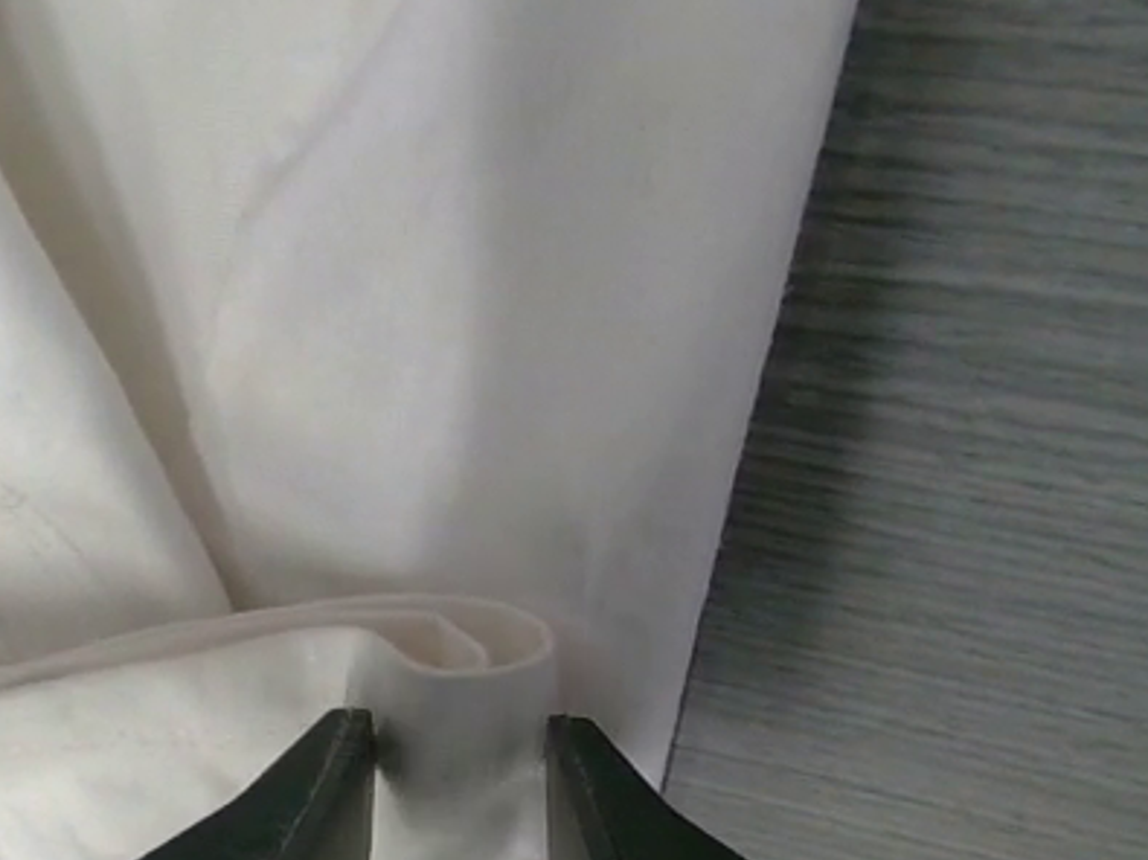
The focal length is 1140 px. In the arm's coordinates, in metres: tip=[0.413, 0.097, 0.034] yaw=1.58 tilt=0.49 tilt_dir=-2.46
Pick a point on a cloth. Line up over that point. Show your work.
Cloth: at (79, 303)
Where the gripper would land: (453, 731)
Error right in the image ≈ -0.050 m
Error up in the image ≈ 0.050 m
Image right, in the arm's axes = (cos(yaw), sin(yaw)) = (cos(1.58), sin(1.58)) = (-0.009, 1.000)
Image up, in the arm's axes = (-sin(yaw), cos(yaw)) = (-1.000, -0.009)
Move = error right × image right + error up × image up = -0.050 × (-0.009, 1.000) + 0.050 × (-1.000, -0.009) = (-0.050, -0.050) m
Target = tip + move = (0.413, 0.097) + (-0.050, -0.050) = (0.363, 0.047) m
Length of the move = √((-0.050)² + (-0.050)²) = 0.071 m
Lined up before moving (within 0.02 m)? 0.071 ≥ 0.02, so no
